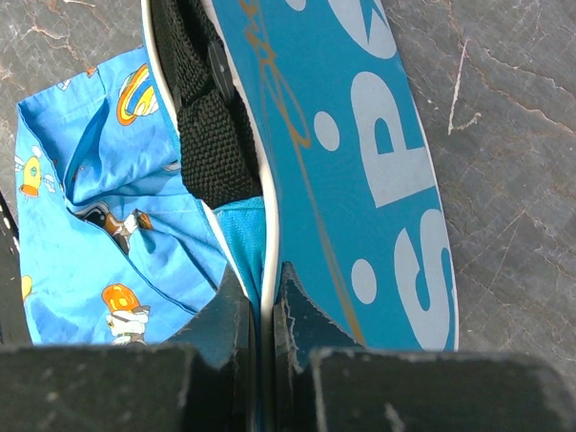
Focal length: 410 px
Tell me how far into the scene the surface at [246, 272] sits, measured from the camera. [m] About 0.108m
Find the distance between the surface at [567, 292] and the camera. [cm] About 29.2cm
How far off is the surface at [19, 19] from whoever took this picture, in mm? About 372mm
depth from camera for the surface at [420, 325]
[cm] About 21.8cm
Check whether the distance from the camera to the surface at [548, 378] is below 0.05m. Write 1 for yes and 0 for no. 1
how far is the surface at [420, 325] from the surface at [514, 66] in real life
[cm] About 20.1cm
